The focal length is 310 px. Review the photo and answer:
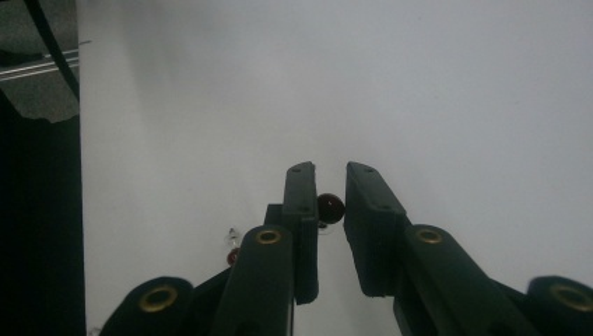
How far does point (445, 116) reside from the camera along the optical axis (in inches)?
8.32

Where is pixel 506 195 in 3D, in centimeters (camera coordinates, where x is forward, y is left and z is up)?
(18.6, -13.0, -1.7)

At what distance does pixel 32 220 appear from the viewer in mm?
194

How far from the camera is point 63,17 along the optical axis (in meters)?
1.17

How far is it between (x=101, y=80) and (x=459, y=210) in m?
0.25

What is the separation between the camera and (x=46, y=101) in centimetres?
104.0

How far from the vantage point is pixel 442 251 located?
0.06 m

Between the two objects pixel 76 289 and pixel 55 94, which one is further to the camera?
pixel 55 94

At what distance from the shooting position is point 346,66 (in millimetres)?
229

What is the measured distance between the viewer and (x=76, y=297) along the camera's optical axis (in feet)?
0.55

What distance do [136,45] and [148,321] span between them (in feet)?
0.77

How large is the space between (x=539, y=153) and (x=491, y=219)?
65 millimetres

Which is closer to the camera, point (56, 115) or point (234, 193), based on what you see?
point (234, 193)

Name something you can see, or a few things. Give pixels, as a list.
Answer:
- tiny dark red bead [332,209]

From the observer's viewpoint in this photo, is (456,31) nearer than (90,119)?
No

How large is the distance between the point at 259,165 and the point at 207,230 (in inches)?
1.90

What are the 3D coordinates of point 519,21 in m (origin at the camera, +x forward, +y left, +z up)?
(0.264, -0.196, 0.128)

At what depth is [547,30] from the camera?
0.26 metres
